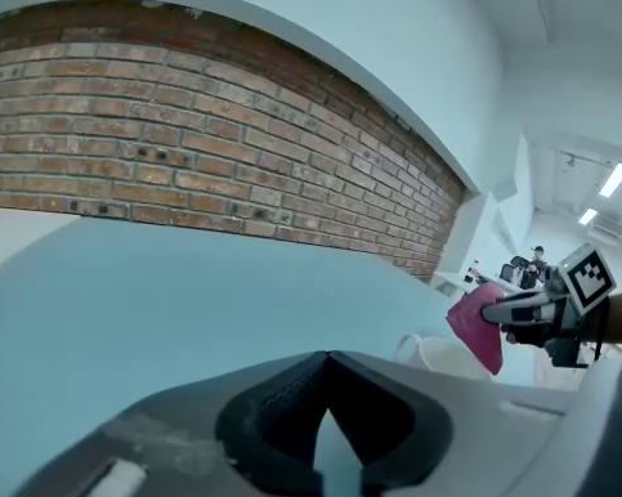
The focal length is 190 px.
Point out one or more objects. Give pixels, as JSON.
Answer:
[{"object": "mug", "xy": [444, 356]}]

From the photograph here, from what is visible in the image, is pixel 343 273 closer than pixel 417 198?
Yes

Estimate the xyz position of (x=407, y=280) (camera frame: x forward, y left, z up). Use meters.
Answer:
(0.695, -0.373, -0.121)

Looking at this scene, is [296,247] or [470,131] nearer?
[296,247]

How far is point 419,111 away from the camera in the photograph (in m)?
0.648

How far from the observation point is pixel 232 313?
0.886ft

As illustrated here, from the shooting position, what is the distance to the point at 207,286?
31.5 centimetres

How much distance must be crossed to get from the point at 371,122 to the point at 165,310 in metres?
0.907

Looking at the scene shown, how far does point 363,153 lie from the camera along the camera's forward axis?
0.757 metres

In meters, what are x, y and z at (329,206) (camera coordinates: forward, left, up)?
(0.774, -0.073, 0.170)

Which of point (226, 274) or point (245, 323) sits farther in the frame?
point (226, 274)

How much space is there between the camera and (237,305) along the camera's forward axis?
0.957 ft

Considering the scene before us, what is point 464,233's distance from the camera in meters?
1.259

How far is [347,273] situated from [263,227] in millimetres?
332

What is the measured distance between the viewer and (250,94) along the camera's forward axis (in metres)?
0.499

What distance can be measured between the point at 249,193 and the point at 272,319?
0.464 m

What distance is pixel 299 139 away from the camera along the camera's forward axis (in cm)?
62.3

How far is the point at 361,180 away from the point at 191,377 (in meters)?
0.842
